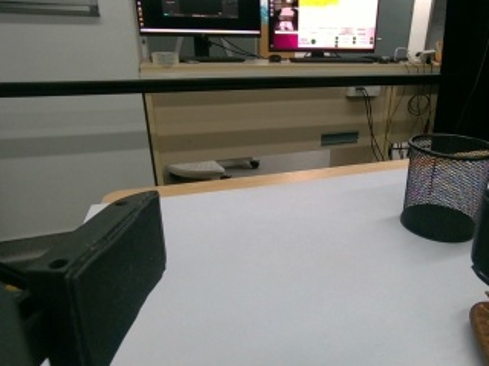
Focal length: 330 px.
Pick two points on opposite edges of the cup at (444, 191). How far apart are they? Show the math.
True size ≈ 12.6 cm
Edge pixels: (435, 240), (456, 135)
Size in pixels = √((456 - 435)² + (240 - 135)²) = 107 px
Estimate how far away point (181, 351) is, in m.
0.222
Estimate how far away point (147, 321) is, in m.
0.247
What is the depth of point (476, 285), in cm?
28.7
